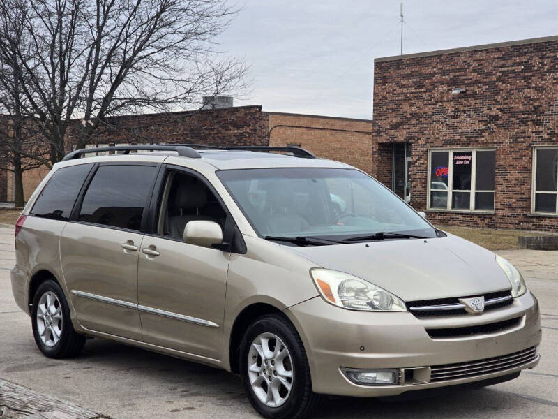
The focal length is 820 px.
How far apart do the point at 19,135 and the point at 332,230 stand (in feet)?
97.1

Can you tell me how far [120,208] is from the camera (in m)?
6.80

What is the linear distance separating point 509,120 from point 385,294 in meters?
23.2

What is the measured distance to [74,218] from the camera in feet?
24.0

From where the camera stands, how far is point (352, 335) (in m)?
4.79

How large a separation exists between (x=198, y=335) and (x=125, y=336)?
101cm

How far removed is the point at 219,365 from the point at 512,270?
213cm

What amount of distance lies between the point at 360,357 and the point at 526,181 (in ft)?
75.6

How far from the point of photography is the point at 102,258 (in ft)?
21.9

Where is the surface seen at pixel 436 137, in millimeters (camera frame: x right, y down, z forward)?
(5508, -2528, 28828)

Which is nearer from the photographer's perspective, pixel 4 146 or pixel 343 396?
pixel 343 396

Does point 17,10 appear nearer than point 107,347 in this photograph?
No

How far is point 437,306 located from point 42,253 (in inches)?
158

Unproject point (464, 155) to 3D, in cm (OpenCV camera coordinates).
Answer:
(638, -185, 2823)

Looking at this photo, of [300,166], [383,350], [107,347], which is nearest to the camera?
[383,350]

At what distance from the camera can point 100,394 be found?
5.99 meters

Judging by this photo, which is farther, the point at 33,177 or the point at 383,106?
the point at 33,177

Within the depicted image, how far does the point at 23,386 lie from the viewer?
18.7 ft

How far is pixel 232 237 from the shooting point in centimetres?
562

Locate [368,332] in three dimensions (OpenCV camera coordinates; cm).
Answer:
(52, 71, 478)

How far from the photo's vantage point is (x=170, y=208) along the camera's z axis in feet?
21.1

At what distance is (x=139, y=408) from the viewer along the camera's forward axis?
5.57m

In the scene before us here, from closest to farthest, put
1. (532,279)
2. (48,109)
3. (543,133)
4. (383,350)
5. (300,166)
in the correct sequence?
(383,350) → (300,166) → (532,279) → (543,133) → (48,109)
